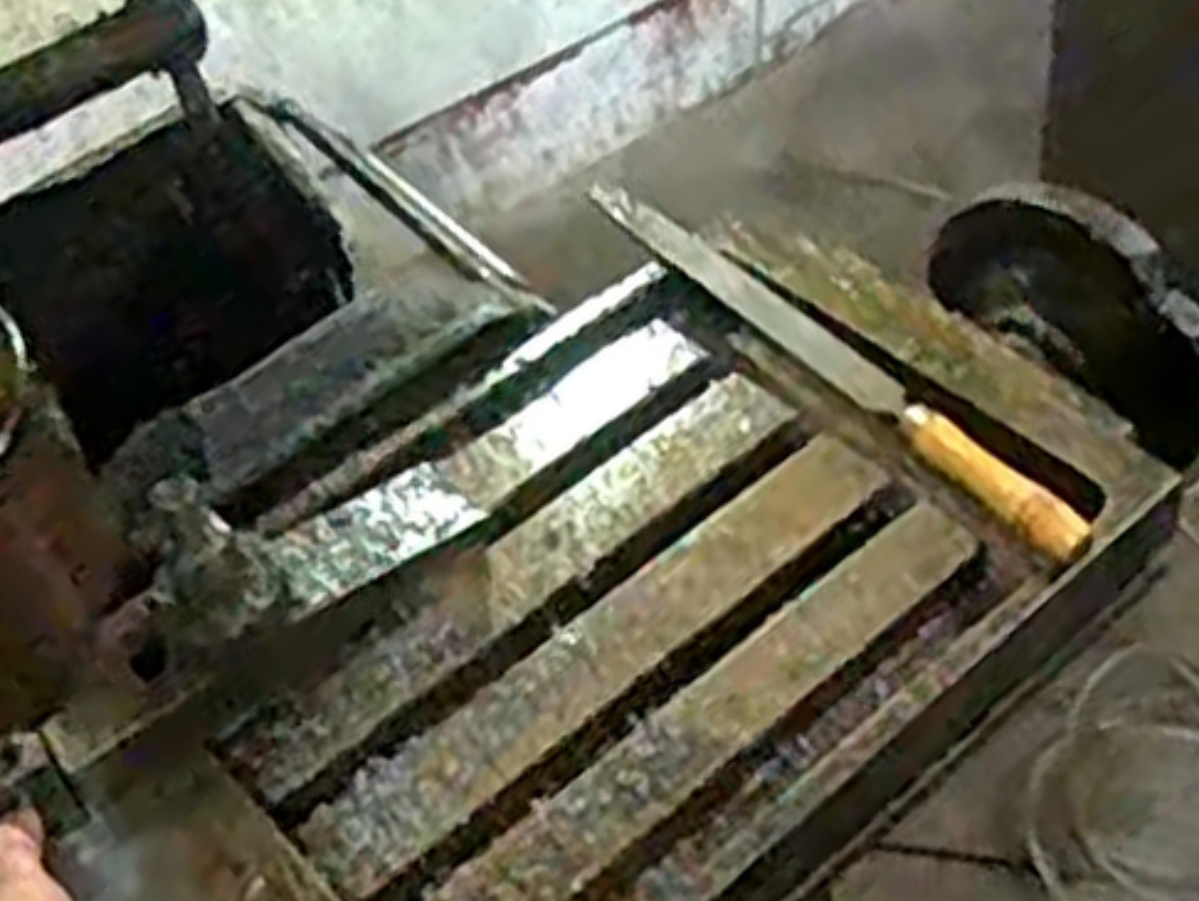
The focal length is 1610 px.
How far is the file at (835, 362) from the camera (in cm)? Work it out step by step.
Edges: (589, 197), (1082, 555)
Real span ≈ 25.1 cm
Span in pixels = √((1082 − 589)² + (555 − 197)²) = 609 px
Distance from the camera = focal length × real span ÷ span in pixels = 1610 × 25.1 ÷ 609 = 66.4 cm
